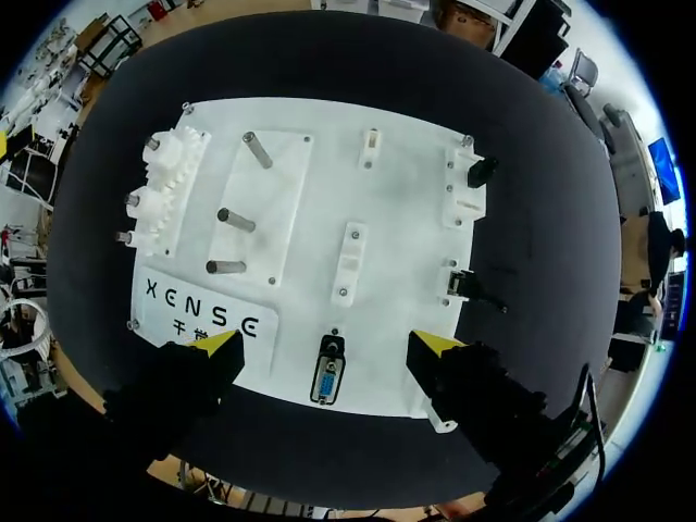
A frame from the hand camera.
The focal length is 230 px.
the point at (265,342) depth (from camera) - 15.7 centimeters
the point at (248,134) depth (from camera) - 11.8 centimeters
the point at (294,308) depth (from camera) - 16.0 centimeters
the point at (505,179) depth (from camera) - 17.3 centimeters
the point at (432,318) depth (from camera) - 15.8 centimeters
